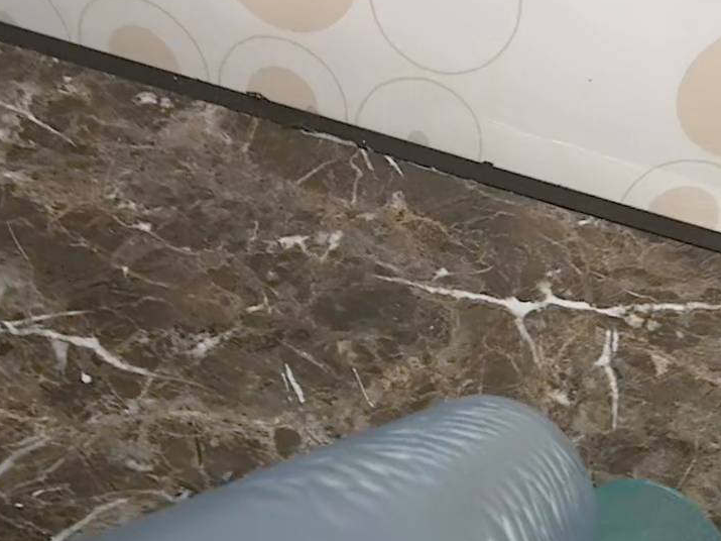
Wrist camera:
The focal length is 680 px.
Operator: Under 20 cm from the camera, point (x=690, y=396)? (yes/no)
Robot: No
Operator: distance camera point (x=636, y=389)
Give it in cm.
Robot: Approximately 43.1 cm
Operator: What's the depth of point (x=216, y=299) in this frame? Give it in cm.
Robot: Approximately 44.9 cm
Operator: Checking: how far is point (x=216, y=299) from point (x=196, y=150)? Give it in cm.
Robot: Approximately 11.9 cm
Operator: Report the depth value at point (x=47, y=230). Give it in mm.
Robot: Approximately 470 mm
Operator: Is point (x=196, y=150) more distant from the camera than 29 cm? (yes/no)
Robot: Yes
